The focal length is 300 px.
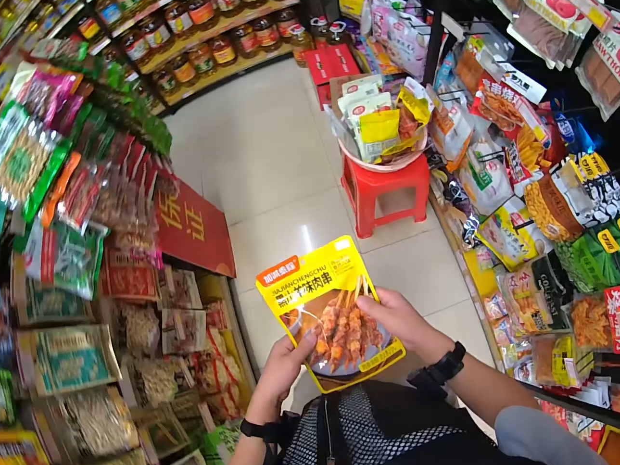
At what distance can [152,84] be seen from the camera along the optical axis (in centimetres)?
176.4

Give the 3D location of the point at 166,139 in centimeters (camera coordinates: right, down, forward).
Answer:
(-55.4, -35.1, 98.7)

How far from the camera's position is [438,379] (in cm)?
38.7

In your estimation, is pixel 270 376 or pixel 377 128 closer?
pixel 270 376

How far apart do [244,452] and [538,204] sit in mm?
830

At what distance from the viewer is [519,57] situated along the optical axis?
0.55 metres

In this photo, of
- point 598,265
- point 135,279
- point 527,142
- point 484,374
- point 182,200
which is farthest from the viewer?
point 182,200

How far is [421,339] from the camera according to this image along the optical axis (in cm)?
40.5

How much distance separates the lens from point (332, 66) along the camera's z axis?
5.290 feet

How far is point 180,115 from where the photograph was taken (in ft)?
7.12

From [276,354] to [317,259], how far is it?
166 mm

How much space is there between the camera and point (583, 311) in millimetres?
502

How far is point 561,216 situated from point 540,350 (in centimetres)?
53.0

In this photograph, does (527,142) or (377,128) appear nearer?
(527,142)

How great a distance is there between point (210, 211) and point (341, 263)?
1.17 metres

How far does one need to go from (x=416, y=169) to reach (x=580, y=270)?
696mm

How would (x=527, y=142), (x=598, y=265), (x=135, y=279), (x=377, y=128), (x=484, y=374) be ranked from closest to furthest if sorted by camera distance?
(x=484, y=374) → (x=598, y=265) → (x=527, y=142) → (x=135, y=279) → (x=377, y=128)

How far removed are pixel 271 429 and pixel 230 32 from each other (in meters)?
2.22

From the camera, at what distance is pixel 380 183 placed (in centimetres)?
108.4

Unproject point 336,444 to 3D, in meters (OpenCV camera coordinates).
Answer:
(0.019, 0.227, 0.259)

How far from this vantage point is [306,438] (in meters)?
0.30

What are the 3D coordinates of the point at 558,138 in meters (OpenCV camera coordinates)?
(0.534, -0.228, 0.460)
